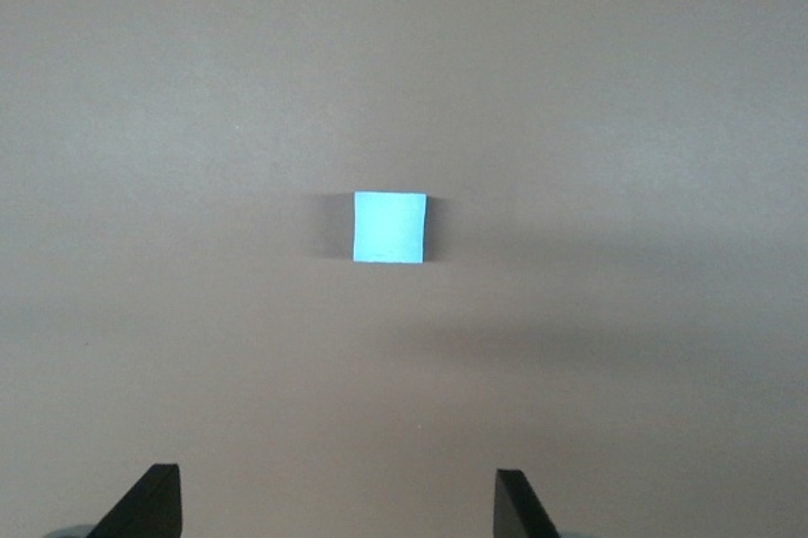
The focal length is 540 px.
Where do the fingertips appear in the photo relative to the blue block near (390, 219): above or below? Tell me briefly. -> The fingertips appear below the blue block near (390, 219) in the photo.
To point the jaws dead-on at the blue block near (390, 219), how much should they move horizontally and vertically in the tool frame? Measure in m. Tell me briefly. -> The gripper should go 0.025 meters right and 0.103 meters up.
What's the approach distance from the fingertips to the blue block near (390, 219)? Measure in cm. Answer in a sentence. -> The remaining forward travel before the fingers are even with the blue block near (390, 219) is 29.6 centimeters.
